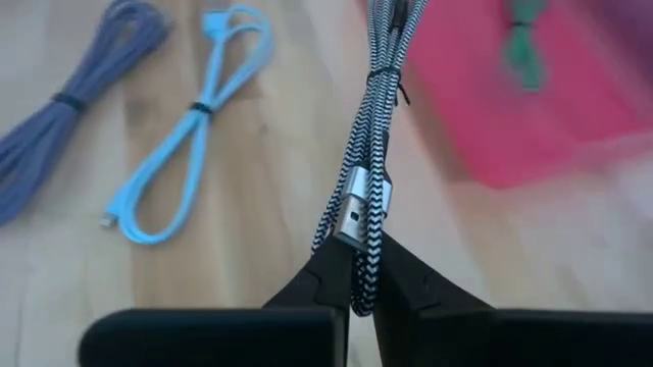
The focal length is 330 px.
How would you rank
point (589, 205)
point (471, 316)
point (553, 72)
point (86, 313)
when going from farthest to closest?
point (553, 72) → point (589, 205) → point (86, 313) → point (471, 316)

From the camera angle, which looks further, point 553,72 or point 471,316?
point 553,72

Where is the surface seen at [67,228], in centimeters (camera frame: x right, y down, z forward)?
(-12.9, 2.1, 16.4)

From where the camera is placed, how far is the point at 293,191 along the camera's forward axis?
0.189 m

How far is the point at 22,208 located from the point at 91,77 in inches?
3.16

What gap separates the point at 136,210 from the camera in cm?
17.2

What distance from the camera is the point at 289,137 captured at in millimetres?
205

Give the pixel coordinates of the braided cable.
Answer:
[369,153]

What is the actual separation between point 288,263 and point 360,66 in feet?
0.488

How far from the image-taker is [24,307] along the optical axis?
14.8 cm

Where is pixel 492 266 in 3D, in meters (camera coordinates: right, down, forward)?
(0.092, 0.045, 0.186)

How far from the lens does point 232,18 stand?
0.788 feet

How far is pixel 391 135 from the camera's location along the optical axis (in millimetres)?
216

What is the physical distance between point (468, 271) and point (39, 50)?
290 millimetres

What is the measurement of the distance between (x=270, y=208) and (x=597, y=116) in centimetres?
25.1

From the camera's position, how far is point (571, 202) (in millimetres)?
213

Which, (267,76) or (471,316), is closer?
(471,316)

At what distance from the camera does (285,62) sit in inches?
9.05
